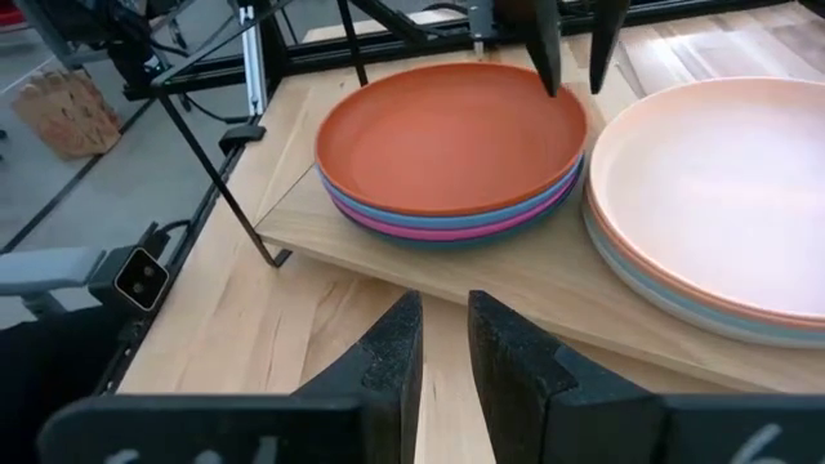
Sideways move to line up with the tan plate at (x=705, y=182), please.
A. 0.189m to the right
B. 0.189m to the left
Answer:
A.
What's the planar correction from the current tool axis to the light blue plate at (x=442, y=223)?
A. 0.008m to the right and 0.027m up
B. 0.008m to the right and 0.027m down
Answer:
B.
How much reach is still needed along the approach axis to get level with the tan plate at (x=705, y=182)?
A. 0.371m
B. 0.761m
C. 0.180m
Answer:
C.
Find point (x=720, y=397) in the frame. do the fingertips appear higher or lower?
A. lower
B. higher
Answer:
B.
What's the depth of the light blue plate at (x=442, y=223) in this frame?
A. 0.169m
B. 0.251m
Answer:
B.
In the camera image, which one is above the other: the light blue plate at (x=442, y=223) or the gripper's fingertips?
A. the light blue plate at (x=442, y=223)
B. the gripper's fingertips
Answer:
A.
